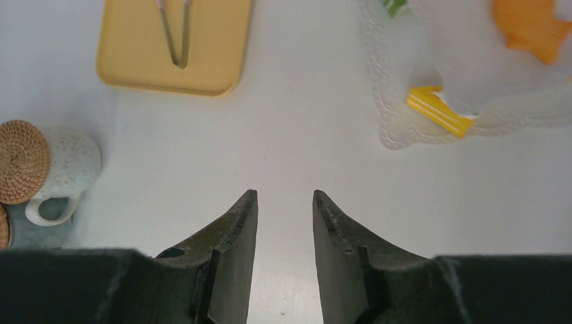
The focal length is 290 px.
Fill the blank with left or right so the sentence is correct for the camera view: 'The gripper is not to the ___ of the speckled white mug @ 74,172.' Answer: left
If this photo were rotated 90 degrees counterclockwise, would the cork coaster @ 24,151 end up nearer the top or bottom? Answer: bottom
